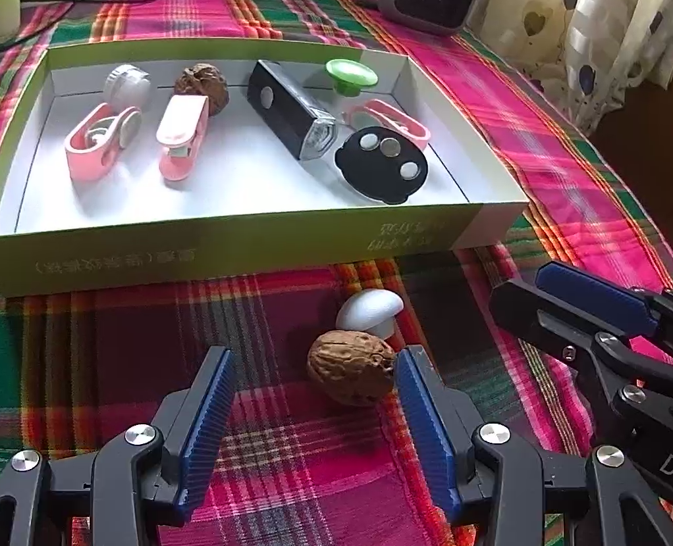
What is the distance between the camera and the point at (234, 22) in mm? 300 millimetres
How much distance separates the camera from the point at (468, 378) in mm? 162 millimetres
distance from camera to the point at (118, 118) in mm? 165 millimetres
What's the depth to the point at (350, 229) in mm? 155 millimetres
